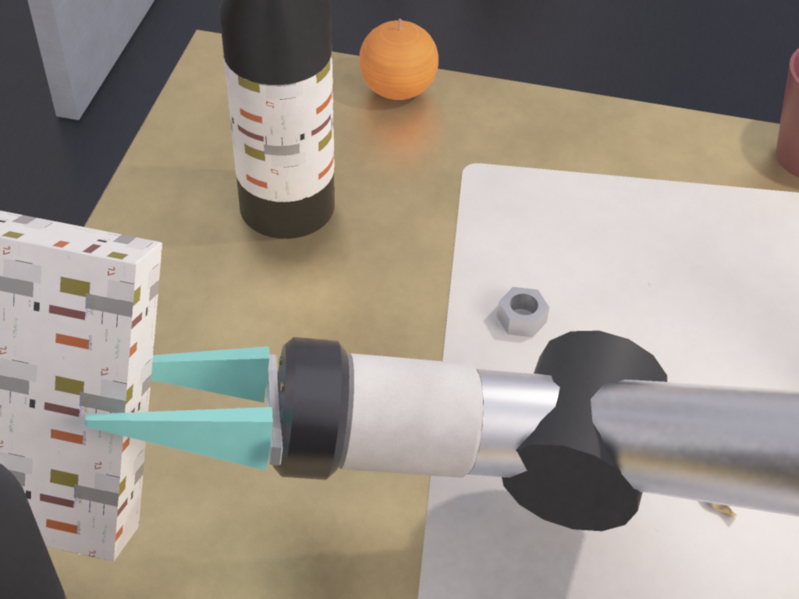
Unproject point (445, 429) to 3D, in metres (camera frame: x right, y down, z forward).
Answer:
(0.025, 0.071, 0.639)

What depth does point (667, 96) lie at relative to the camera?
2175 millimetres

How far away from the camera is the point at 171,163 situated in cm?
96.5

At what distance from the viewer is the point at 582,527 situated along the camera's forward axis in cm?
68.2

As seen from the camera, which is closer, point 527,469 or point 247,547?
point 527,469

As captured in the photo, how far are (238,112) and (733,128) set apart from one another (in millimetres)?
442

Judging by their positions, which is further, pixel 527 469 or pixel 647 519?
pixel 647 519

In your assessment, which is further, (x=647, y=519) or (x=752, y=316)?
(x=752, y=316)

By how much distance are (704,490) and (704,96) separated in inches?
67.18

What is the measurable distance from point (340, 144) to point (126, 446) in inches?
16.83

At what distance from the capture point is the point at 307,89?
0.811 meters

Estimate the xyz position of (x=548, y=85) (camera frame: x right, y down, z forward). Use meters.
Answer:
(0.279, -0.399, 2.187)

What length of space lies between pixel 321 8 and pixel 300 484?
31.6 centimetres

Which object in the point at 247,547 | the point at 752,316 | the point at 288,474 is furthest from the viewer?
the point at 752,316

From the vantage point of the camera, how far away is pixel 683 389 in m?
0.616

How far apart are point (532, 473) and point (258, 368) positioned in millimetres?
168

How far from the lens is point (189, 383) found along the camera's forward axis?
67.9 cm

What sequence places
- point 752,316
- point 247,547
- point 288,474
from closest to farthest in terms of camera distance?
point 288,474 < point 247,547 < point 752,316

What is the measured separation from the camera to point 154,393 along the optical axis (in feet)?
2.659

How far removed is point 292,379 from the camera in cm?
62.4

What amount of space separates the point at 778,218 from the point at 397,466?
450 mm

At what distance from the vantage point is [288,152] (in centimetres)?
84.6

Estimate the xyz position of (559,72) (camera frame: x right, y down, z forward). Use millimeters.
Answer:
(303, -429, 2214)
